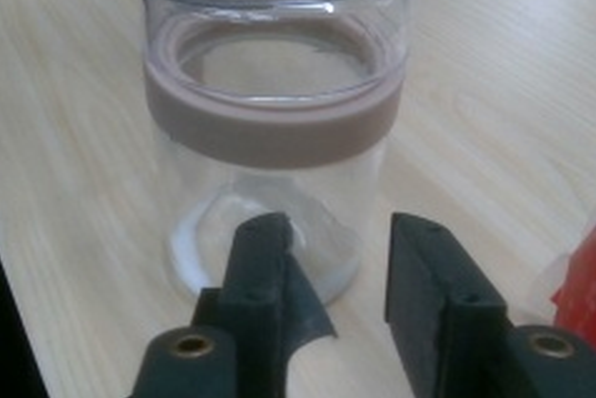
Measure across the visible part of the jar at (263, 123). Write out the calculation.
True size: about 6.7 cm
Endpoints: (156, 123), (391, 123)
Size in the image = 391 - 156 = 235 px
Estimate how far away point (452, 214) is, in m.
0.251
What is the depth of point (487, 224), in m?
0.247
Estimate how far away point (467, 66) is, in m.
0.344
